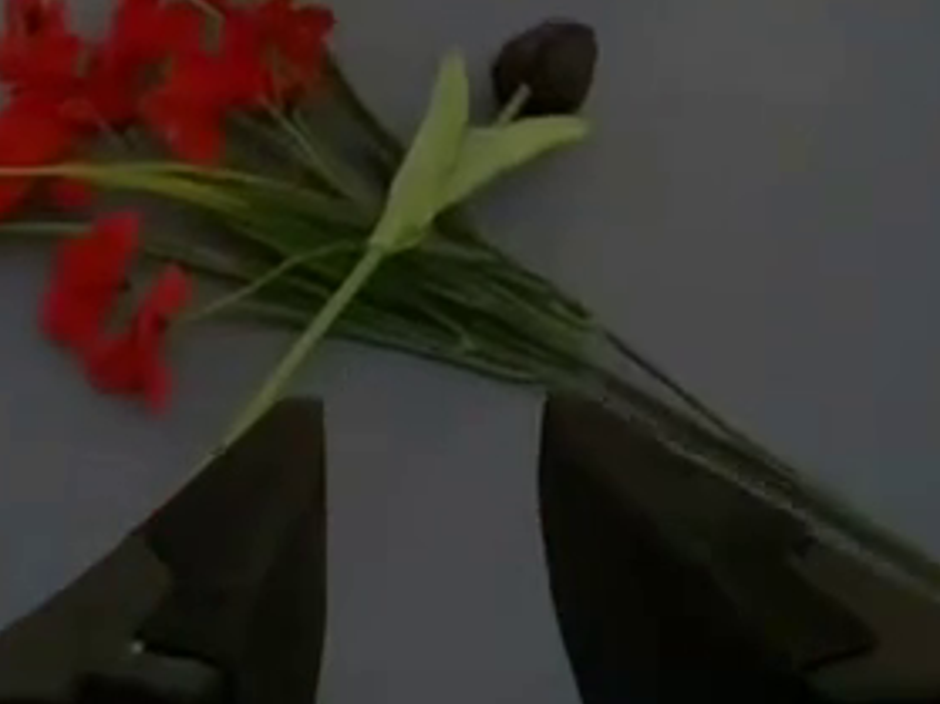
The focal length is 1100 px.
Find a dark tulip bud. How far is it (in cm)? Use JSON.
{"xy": [547, 62], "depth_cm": 37.6}
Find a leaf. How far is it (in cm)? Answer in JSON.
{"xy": [510, 146], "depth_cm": 35.0}
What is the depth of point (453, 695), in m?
0.26
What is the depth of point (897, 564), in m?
0.32
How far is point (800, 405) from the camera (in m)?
0.35
